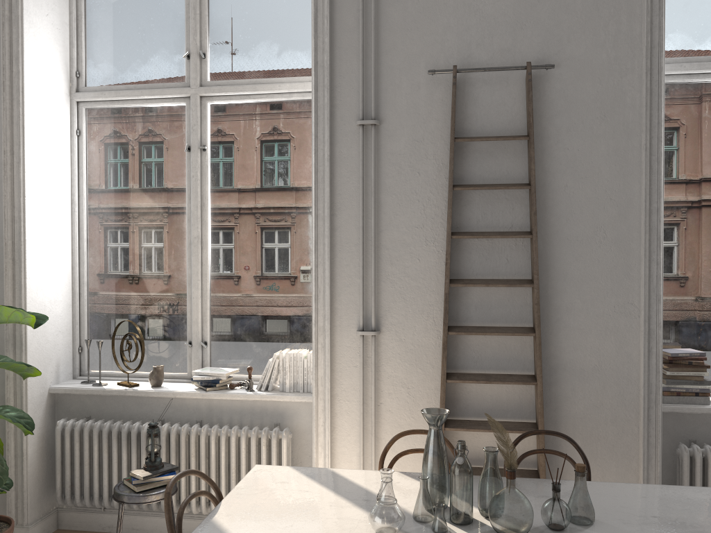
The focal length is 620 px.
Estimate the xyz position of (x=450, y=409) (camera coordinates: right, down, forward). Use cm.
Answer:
(52, 75, 338)

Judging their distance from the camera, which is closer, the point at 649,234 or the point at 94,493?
the point at 649,234

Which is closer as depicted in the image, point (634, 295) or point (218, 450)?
point (634, 295)

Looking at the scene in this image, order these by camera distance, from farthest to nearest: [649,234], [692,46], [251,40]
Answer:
1. [251,40]
2. [692,46]
3. [649,234]

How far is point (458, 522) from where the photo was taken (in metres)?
2.26

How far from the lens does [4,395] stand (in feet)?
12.4

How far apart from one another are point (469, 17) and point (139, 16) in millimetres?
2255

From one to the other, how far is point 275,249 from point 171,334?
3.03ft

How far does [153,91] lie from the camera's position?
161 inches

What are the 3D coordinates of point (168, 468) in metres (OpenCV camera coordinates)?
(-1.04, 1.10, 3.43)

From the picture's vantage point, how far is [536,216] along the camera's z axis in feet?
10.5

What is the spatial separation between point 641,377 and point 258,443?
2.20m

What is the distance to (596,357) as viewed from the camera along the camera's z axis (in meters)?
3.26

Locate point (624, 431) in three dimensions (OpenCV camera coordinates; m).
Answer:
(1.42, 0.84, 3.25)

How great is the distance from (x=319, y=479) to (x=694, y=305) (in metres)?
2.48

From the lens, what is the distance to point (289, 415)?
3.80 metres

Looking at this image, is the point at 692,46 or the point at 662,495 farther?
the point at 692,46

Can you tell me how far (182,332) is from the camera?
4.15 meters

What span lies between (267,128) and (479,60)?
1.45 m

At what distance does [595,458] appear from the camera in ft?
10.7

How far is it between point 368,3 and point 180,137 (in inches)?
60.9

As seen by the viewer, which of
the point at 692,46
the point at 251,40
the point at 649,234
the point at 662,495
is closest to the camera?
the point at 662,495

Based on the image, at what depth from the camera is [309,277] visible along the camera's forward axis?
401 centimetres
